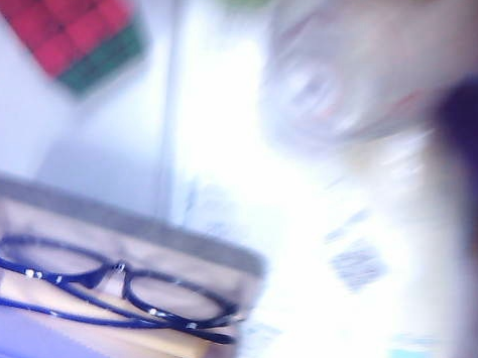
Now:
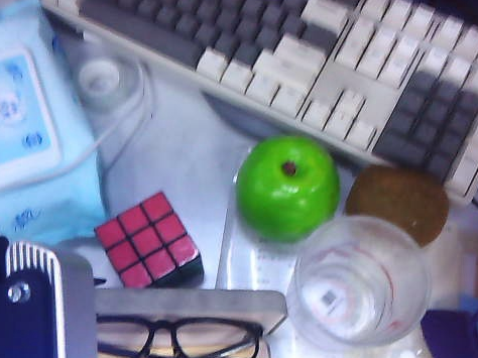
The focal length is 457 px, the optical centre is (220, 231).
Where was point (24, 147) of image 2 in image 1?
out of view
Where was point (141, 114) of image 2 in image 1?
out of view
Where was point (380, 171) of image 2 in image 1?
out of view
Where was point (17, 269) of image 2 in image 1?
moved
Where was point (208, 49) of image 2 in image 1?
out of view
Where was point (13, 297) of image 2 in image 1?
moved
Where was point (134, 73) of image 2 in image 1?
out of view
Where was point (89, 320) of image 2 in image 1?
moved
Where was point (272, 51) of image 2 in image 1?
out of view
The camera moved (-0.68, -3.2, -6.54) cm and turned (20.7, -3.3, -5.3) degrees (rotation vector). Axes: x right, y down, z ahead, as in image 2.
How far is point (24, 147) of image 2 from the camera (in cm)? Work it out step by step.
In image 1: out of view, so can't triangulate
Depth ≈ 36.2 cm
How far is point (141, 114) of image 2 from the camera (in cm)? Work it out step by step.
In image 1: out of view, so can't triangulate
Depth ≈ 41.5 cm
